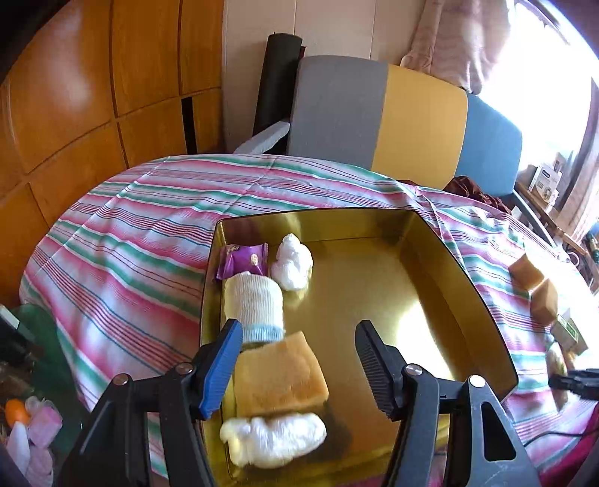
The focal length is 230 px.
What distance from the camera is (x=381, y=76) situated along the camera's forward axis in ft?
2.191

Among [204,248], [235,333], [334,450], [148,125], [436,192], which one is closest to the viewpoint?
[235,333]

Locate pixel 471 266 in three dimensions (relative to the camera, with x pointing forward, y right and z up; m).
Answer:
(0.303, 0.290, -0.009)

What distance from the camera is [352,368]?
0.645 feet

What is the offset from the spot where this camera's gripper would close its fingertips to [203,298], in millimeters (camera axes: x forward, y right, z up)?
(52, -80, 3)

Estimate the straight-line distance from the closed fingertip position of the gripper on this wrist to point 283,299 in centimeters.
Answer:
11.7

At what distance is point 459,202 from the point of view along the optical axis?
468 millimetres

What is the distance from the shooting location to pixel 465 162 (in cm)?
73.8

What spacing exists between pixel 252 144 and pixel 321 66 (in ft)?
1.716

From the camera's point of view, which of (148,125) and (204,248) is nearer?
(204,248)

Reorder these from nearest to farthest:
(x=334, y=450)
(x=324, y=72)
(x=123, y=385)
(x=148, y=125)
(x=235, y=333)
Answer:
(x=123, y=385) < (x=235, y=333) < (x=334, y=450) < (x=148, y=125) < (x=324, y=72)

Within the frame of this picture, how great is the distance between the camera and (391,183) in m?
0.441

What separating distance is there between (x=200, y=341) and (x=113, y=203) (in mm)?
453

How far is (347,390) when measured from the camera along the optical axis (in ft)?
0.595

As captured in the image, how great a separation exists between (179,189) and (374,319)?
0.431 meters

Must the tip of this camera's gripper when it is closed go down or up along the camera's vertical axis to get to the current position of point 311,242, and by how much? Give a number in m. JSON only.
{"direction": "up", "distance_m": 0.062}

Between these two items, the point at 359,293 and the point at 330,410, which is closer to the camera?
the point at 330,410

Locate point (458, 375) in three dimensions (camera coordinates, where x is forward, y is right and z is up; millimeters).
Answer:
(184, 177, -125)

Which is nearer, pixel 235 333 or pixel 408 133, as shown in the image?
pixel 235 333

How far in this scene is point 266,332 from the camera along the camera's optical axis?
0.598 ft

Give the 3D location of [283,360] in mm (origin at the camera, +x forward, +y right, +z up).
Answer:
(163, -11, -75)

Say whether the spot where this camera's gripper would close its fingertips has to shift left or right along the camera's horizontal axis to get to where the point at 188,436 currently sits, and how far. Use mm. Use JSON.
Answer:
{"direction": "left", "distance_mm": 29}

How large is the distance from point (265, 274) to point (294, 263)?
3.4cm

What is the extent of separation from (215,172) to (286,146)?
0.587m

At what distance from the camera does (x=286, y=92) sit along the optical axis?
33.28 inches

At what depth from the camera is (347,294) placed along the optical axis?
0.844 ft

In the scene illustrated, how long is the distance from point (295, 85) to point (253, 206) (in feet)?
2.569
